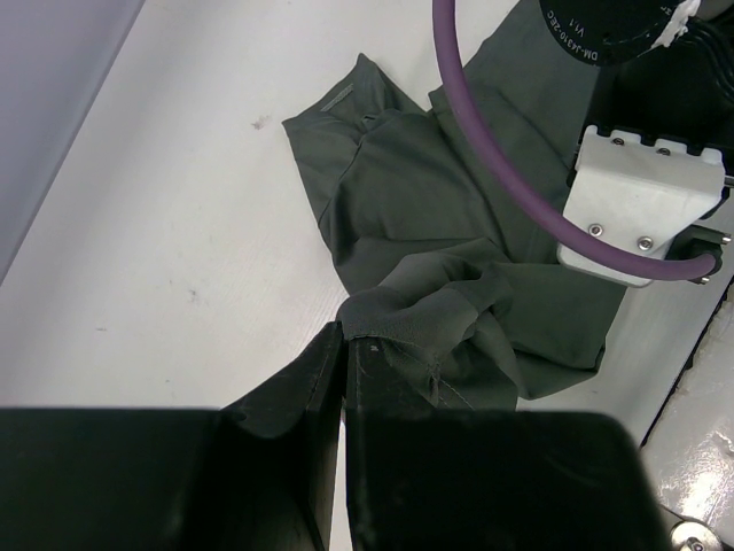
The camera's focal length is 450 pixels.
Say whether the surface at (254, 524) is located less than 28 millimetres from the camera that shot this. (Y/N)
=> N.
Say whether the surface at (329, 76) is located less than 1100 millimetres from the camera that shot this. (Y/N)
=> Y.
Say whether the surface at (658, 54) is located less than 100 millimetres from the camera that shot this. (Y/N)
=> N.
Say whether the surface at (248, 330) is located less than 1000 millimetres from the camera that shot this. (Y/N)
=> Y.
Say whether the surface at (254, 76) is located less than 1000 millimetres from the camera that shot this. (Y/N)
=> Y.
